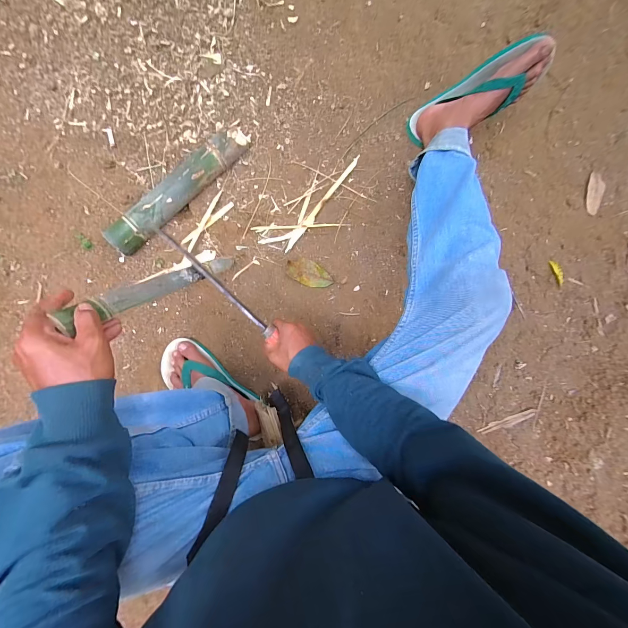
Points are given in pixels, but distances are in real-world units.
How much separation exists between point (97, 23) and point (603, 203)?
1196 millimetres

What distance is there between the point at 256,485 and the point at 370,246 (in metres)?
0.515

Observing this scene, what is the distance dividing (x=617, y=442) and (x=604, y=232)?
20.74 inches

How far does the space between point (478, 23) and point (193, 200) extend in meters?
0.762

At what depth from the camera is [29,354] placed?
0.878 ft

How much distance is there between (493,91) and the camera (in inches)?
22.01

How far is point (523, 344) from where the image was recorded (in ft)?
2.397

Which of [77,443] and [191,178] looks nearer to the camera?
[77,443]

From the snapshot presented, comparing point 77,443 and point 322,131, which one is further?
point 322,131

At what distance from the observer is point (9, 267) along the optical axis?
1.929ft

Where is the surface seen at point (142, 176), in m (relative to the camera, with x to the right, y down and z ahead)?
(-0.350, -0.281, 0.621)

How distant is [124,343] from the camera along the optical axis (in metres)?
0.628

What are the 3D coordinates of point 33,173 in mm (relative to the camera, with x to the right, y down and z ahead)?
(-545, -273, 590)

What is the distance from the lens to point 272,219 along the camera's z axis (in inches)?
25.47

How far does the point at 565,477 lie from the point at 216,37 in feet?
4.127

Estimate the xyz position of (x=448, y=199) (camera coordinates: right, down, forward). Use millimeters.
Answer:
(231, -197, 523)

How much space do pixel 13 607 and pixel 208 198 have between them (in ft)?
2.017

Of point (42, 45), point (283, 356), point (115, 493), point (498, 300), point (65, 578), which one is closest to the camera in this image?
point (65, 578)

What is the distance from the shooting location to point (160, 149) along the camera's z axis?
2.026 ft

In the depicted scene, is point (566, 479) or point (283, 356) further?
point (566, 479)

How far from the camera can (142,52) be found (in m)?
0.599

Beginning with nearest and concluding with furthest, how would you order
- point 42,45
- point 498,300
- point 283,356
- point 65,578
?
point 65,578, point 498,300, point 283,356, point 42,45

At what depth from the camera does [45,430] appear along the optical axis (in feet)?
0.877
